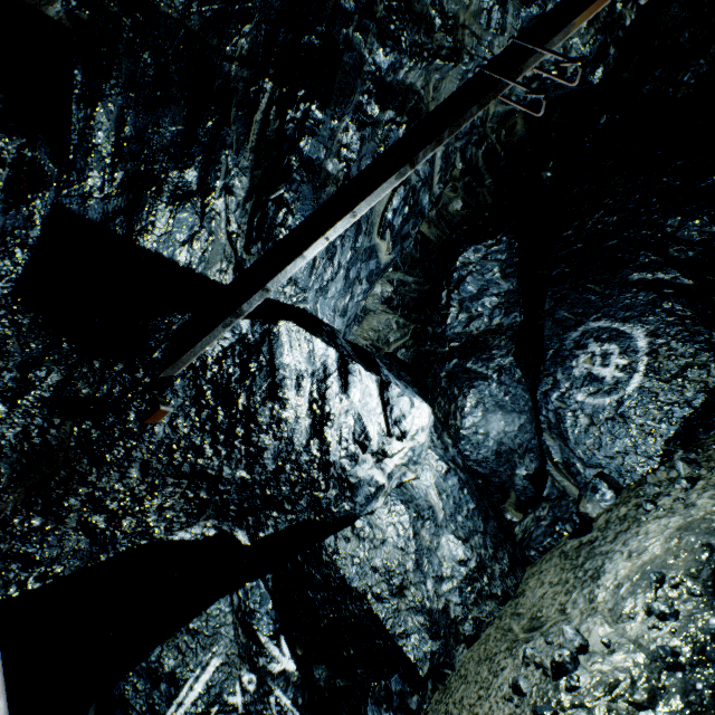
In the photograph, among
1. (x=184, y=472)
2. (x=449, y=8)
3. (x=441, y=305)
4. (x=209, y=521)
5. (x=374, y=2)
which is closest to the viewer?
(x=184, y=472)

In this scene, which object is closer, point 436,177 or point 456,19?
point 456,19

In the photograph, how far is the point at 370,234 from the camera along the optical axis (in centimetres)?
554

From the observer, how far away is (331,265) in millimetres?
4883

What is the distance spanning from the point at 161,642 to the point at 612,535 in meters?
6.79

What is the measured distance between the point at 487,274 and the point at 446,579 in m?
6.58

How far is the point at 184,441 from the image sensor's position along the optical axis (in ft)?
8.14

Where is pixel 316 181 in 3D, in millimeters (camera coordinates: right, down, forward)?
(-460, -1986, 4035)

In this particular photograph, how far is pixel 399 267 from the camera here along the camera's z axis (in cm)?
745

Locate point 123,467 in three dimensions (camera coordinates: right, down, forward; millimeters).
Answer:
(-1407, 661, 2148)

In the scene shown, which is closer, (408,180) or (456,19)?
(456,19)

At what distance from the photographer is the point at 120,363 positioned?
7.06 ft

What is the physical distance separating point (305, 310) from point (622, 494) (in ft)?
22.2

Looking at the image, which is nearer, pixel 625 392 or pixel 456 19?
pixel 456 19

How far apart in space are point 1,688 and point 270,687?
4.30m

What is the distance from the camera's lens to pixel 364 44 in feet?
12.0

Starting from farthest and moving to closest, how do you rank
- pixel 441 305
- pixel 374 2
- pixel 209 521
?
pixel 441 305 → pixel 374 2 → pixel 209 521

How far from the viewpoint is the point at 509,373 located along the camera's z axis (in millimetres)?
8281

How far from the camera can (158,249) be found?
2998 millimetres

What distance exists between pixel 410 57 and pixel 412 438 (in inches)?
187

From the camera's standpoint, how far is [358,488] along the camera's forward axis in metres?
4.30

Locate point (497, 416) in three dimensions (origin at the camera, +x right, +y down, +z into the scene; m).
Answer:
(3.22, 1.35, 8.21)

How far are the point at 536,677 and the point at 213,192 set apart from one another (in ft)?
20.5
